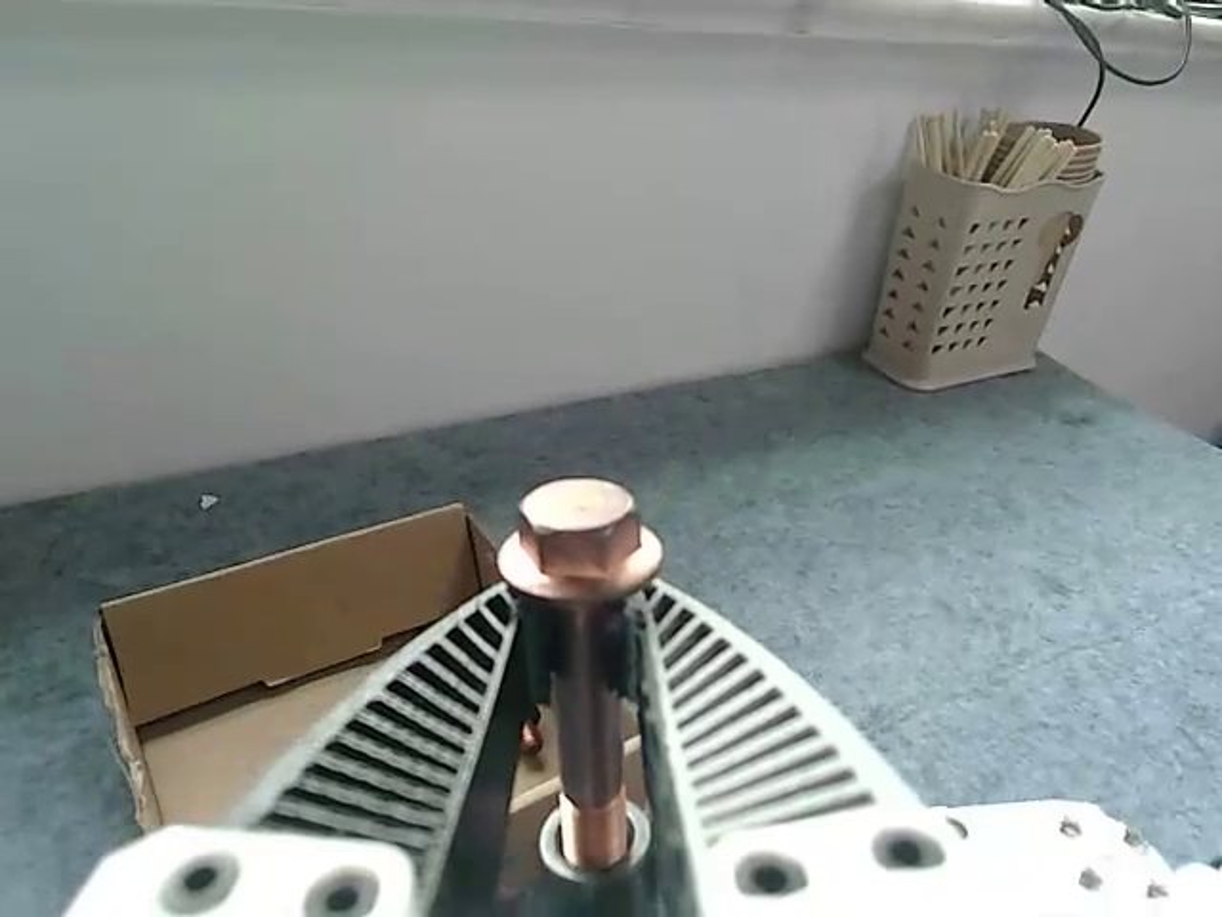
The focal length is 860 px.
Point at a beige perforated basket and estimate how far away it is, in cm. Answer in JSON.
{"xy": [982, 253], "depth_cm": 61.7}
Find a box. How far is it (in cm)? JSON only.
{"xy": [222, 663], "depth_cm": 34.3}
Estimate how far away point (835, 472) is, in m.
0.553
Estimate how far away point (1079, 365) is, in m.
0.859
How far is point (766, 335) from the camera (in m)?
0.659
